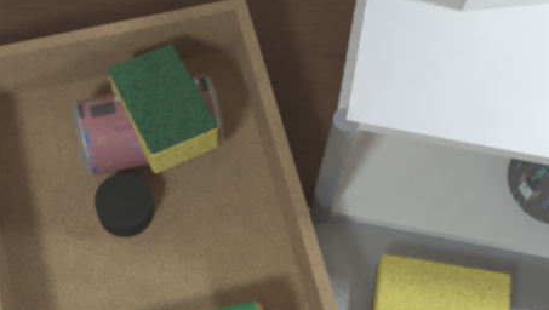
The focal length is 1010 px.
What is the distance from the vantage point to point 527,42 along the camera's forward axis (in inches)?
29.45

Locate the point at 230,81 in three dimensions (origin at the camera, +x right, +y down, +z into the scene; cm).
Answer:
(-4.1, -6.8, 94.4)

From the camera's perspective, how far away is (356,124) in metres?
0.715

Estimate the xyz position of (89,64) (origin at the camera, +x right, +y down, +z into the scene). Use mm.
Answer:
(-167, -81, 913)

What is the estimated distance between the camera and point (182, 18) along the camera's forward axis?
88.5 cm

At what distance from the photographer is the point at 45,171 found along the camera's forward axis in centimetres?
90.0

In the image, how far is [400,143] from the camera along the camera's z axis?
91.9cm

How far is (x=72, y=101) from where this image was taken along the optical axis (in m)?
0.928

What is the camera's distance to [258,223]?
0.892 m

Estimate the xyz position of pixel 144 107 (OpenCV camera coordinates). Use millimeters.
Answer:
(-107, -40, 838)

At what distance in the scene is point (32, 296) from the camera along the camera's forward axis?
856mm

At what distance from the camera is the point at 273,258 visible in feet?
2.889
